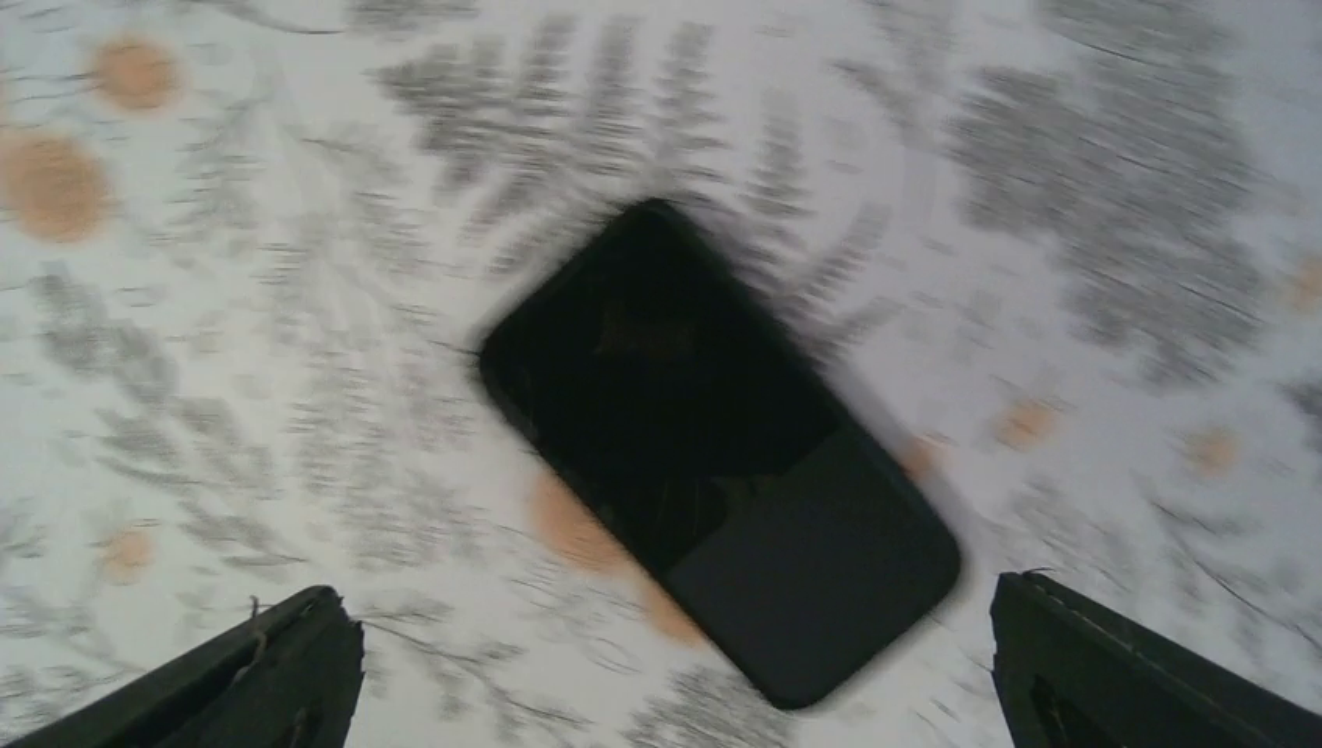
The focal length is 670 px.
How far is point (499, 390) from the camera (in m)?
0.187
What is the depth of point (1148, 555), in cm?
21.1
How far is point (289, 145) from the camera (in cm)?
18.2
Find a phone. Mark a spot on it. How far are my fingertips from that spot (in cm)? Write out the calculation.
Where the fingertips would meet: at (677, 618), depth ≈ 9.5 cm
Phone: at (649, 377), depth ≈ 18.6 cm
Ahead = object depth - fingertip depth = 18.6 - 9.5 = 9.1 cm
Right of the fingertips ≈ -0.6 cm
Down from the fingertips ≈ -3.5 cm
Distance = sqrt(ahead^2 + right^2 + down^2) = sqrt(9.1^2 + (-0.6)^2 + (-3.5)^2) = 9.8 cm
